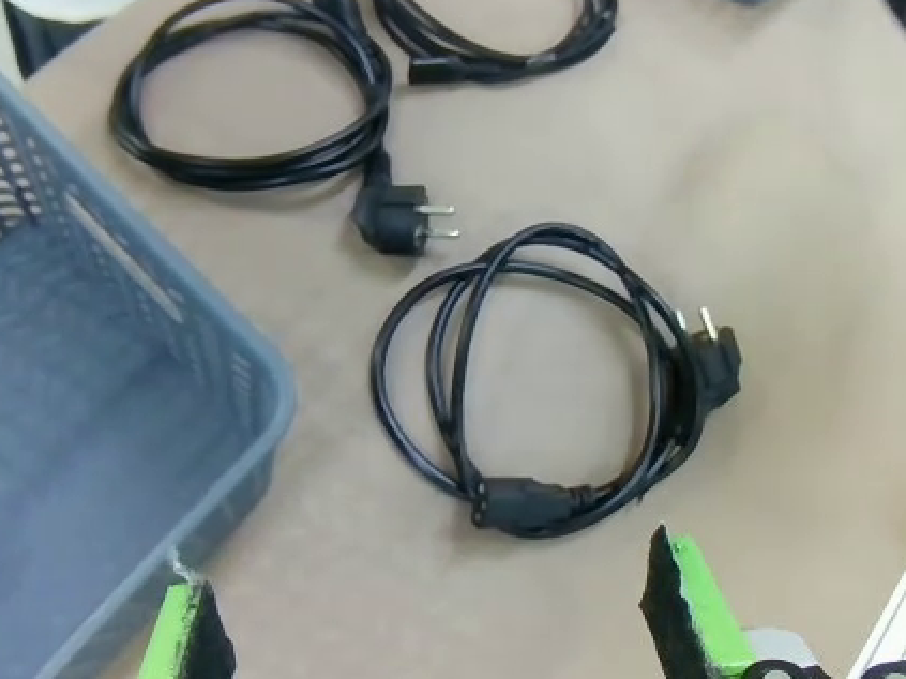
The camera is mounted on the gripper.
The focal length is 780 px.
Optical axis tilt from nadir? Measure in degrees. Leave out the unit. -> 22
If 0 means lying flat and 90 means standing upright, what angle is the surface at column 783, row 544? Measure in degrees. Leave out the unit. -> 0
